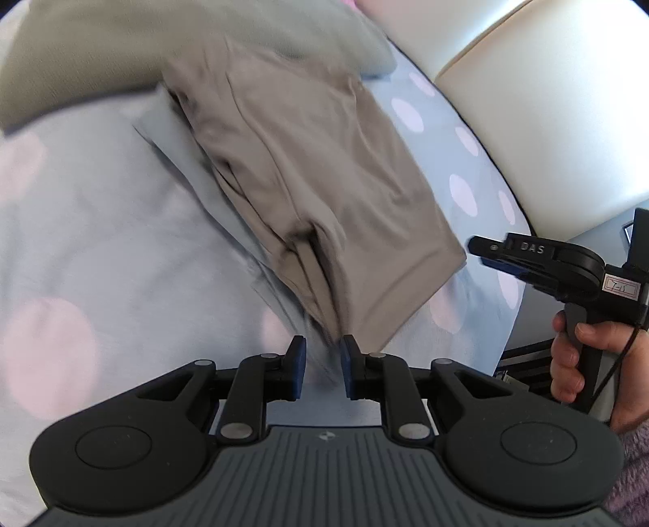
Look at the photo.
the spot at <289, 305> distance from viewpoint (centimeters): 19.6
closer: the spot at <353, 37> or the spot at <225, 90>: spot at <225, 90>
distance from camera to the spot at <537, 220> (centimeters): 57.4
the spot at <205, 339> distance from lens (centimeters): 16.4
the spot at <520, 43> z-depth (centimeters): 39.3
the spot at <306, 501> depth value (centimeters): 4.0
the spot at <289, 305> to the spot at <205, 339> straight line (centimeters): 6.0
